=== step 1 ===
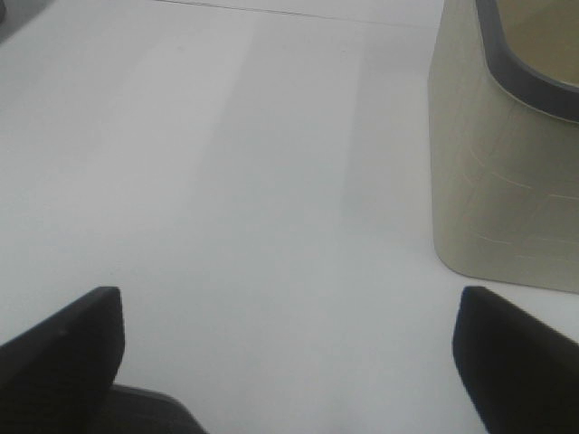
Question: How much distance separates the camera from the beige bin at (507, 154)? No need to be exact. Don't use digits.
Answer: twenty-nine centimetres

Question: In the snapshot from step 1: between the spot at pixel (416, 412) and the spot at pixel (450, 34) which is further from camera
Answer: the spot at pixel (450, 34)

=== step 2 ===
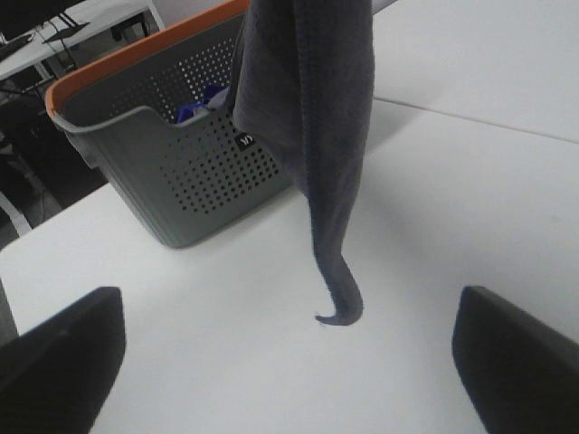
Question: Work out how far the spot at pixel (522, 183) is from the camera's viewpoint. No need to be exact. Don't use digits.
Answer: forty-nine centimetres

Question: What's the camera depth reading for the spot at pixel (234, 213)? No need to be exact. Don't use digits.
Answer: fifty-seven centimetres

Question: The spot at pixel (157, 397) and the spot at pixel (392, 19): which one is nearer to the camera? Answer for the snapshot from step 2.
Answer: the spot at pixel (157, 397)

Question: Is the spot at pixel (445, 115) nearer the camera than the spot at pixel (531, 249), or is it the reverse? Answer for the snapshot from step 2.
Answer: the spot at pixel (531, 249)

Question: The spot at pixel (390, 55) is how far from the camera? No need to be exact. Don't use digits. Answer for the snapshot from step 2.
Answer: eighty-three centimetres

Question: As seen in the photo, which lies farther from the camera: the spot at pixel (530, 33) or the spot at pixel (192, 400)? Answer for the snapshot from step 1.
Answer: the spot at pixel (530, 33)

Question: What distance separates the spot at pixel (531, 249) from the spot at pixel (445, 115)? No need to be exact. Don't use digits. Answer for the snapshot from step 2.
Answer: twenty-seven centimetres

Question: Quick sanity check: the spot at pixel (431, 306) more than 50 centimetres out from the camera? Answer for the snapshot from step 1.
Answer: no

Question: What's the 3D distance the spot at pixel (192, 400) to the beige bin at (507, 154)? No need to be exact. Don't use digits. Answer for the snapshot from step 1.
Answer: twenty-eight centimetres

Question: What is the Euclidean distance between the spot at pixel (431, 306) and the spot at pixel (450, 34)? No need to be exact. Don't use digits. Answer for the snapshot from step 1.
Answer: twenty-six centimetres

